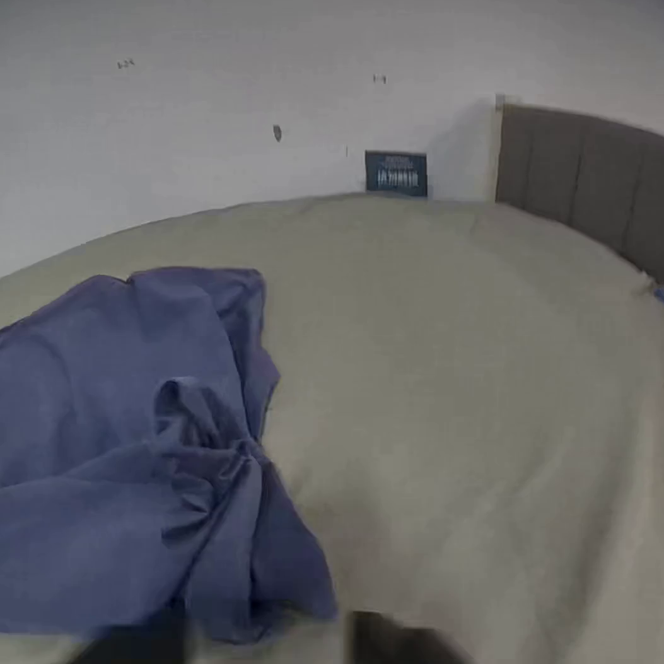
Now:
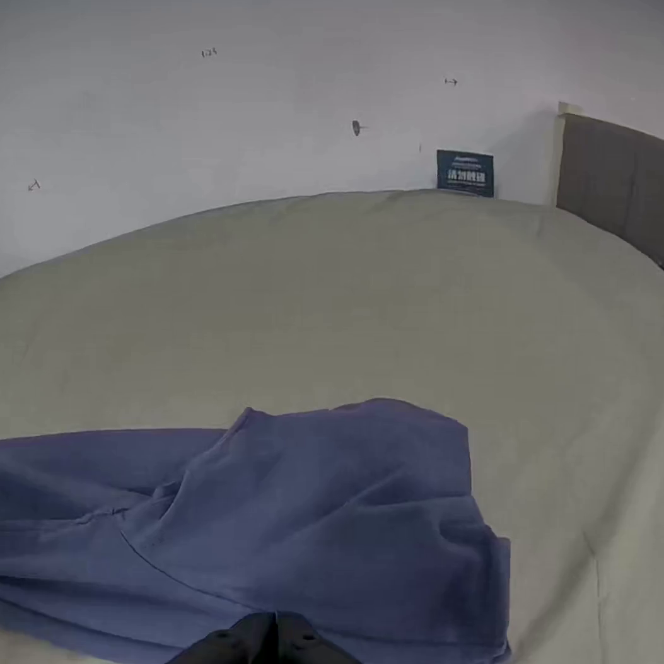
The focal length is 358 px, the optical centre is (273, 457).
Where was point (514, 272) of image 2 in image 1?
[443, 268]
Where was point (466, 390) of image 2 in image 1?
[365, 425]
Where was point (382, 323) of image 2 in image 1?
[264, 344]
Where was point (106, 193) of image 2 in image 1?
[23, 219]
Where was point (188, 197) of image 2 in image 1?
[103, 218]
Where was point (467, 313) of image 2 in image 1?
[377, 321]
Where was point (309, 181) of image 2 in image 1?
[228, 194]
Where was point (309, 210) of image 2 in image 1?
[220, 222]
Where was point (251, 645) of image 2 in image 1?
on the gripper
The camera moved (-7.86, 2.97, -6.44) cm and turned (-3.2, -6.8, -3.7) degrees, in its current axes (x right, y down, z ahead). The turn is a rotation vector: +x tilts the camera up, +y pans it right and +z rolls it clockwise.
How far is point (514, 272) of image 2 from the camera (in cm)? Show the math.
In image 1: (443, 268)
Lens distortion: too large to triangulate
Depth ≈ 37.2 cm
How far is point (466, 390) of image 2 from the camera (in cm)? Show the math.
In image 1: (365, 425)
Lens distortion: too large to triangulate
Depth ≈ 26.7 cm
